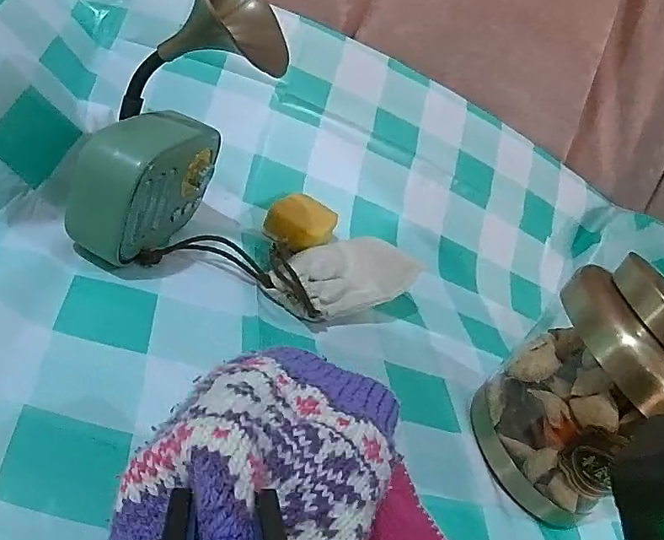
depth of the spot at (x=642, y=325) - 28 cm
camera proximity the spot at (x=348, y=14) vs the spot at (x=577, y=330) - the spot at (x=577, y=330)
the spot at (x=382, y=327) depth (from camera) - 42 cm
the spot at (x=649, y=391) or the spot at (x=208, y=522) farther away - the spot at (x=649, y=391)
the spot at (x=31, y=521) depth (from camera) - 17 cm
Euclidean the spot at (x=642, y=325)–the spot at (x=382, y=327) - 21 cm
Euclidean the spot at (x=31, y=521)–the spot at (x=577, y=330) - 31 cm
